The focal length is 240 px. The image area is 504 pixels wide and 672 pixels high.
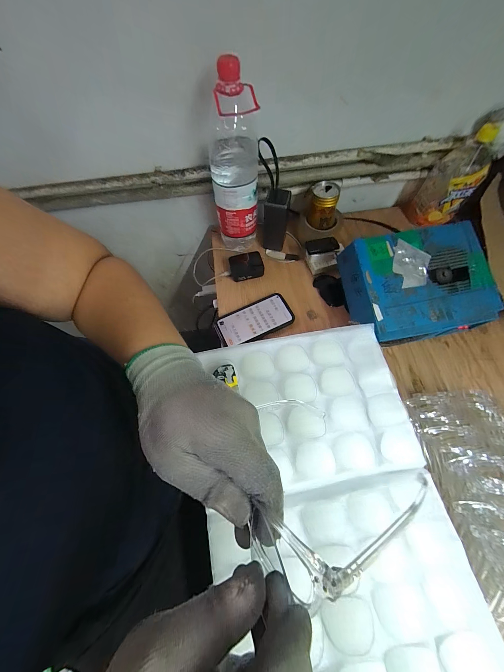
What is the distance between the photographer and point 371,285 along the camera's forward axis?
0.418 m

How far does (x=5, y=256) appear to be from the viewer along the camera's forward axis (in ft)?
0.607

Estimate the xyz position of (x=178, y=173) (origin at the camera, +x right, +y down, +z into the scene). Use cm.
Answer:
(-15.3, -33.5, 49.0)

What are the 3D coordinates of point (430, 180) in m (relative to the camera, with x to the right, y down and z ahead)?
(0.418, -0.366, 0.557)

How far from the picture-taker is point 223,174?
0.478 meters

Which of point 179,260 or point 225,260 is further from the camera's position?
point 179,260

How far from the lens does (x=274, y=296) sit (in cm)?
53.2

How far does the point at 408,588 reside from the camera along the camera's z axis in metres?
0.268

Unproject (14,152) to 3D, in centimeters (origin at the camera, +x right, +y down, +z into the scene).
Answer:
(-44.9, -34.8, 44.9)

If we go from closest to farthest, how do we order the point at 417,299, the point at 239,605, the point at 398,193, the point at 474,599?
the point at 239,605 < the point at 474,599 < the point at 417,299 < the point at 398,193

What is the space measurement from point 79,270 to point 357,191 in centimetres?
65.6

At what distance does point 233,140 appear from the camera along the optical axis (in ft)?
1.451

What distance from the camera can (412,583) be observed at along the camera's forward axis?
0.269m

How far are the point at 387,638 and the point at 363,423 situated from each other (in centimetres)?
21.6

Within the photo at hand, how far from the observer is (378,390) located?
1.153 feet

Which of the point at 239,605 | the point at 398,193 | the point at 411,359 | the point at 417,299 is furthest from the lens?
the point at 398,193

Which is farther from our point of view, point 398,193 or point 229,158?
point 398,193

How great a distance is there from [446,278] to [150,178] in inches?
24.18

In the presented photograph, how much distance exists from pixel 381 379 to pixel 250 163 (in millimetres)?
441

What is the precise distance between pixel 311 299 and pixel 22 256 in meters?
0.479

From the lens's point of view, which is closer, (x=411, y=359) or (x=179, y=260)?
(x=411, y=359)

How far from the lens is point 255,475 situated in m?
0.141

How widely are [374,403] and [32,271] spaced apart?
1.389 feet
